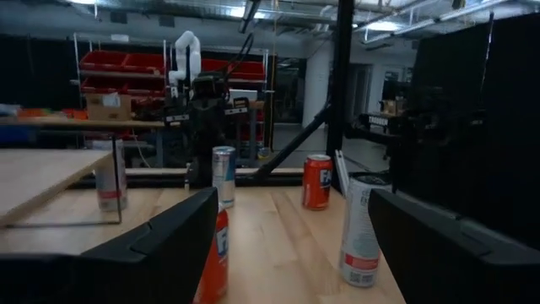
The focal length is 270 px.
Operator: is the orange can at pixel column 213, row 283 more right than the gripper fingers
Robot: no
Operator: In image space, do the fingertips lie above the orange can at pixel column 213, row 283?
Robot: yes
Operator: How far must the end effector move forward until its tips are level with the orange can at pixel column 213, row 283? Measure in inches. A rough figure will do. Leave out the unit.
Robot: 7
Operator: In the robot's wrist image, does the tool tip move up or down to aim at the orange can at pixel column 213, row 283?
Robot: down
